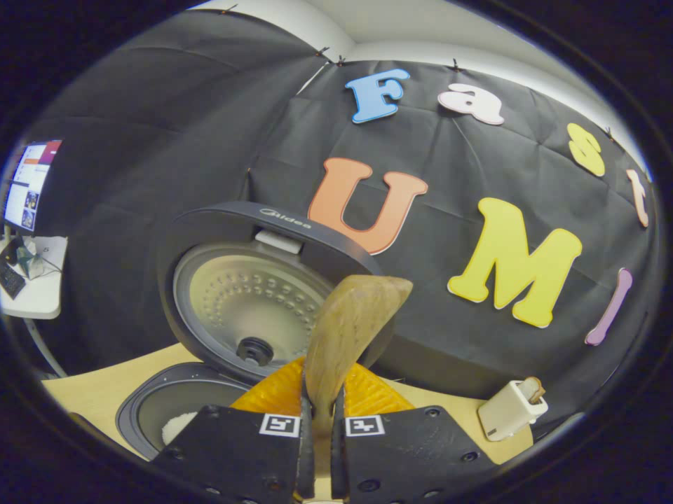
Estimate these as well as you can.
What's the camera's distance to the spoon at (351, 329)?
82 mm
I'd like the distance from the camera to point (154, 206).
613 mm
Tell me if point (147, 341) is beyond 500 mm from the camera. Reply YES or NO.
YES
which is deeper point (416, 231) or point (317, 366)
point (416, 231)
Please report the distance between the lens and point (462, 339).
512 mm
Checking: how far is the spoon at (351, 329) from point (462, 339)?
590 mm
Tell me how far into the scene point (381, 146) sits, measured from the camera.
703 mm
